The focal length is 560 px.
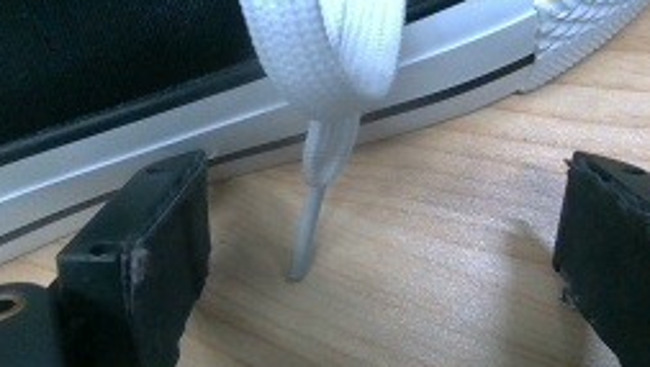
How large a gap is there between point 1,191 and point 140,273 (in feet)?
0.151

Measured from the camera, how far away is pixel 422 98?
0.110m

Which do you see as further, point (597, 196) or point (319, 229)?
point (319, 229)

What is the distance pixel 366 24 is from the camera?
80mm

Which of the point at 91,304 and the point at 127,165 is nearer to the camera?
the point at 91,304

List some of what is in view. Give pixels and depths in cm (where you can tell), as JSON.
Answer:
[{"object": "sneaker sidewall", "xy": [104, 24], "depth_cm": 8.3}, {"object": "dangling lace", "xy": [325, 52]}]

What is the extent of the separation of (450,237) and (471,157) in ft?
0.062

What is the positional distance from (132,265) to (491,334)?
0.222 feet

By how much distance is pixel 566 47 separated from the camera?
0.114 meters

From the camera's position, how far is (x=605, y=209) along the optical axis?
3.11 inches

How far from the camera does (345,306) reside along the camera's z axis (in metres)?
0.104

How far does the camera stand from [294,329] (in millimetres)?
103

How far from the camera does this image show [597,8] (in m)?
0.108

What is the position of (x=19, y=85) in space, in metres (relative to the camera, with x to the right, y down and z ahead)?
(-0.046, -0.015, 0.084)

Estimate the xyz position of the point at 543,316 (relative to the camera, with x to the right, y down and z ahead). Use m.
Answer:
(0.040, 0.024, 0.103)

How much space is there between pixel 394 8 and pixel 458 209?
4.7cm

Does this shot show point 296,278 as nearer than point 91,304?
No

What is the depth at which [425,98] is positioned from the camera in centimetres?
11.1
